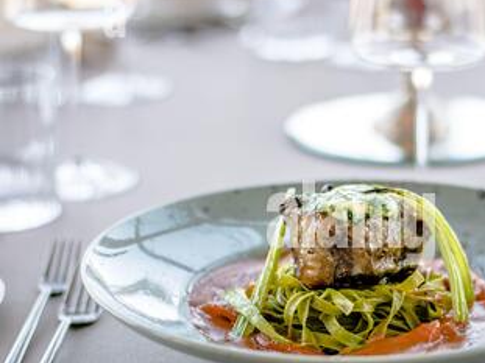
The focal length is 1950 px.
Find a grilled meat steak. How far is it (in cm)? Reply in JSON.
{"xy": [353, 236], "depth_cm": 96.0}
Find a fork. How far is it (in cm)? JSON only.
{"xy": [67, 318], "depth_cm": 102.6}
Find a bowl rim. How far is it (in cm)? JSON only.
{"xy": [346, 360], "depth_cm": 87.3}
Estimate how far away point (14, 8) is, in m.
1.296
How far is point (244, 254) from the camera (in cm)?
107.0
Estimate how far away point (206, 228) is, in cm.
107.6
